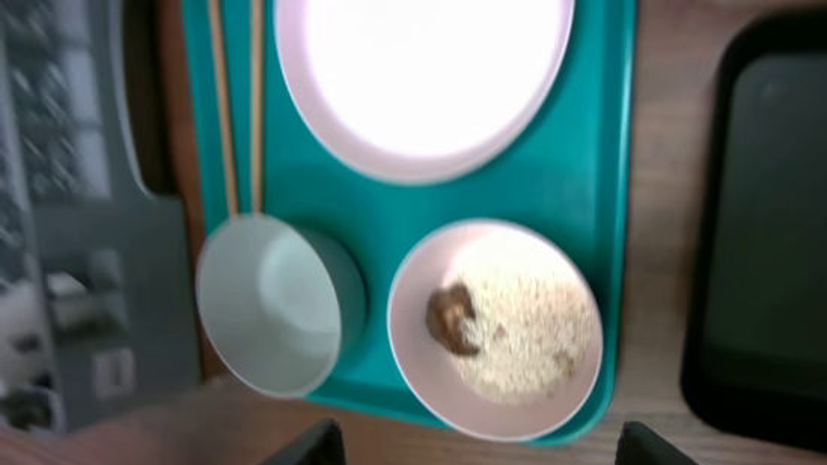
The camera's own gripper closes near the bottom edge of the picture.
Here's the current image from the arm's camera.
Q1. How far in front of the end effector tip, along its axis, is the small cup near [279, 277]? (in centimeters) A rough figure will do. Number only.
A1. 25

Q2. How far forward of the tool tip is the bowl near [497, 422], along the tool axis? (in centimeters) A rough figure will do. Number only.
A2. 15

Q3. Could you work out how far sideways the hand needs to shift to line up with the small cup near [279, 277]? (in centimeters) A rough figure will do. Number only. Use signs: + is right.
A3. -15

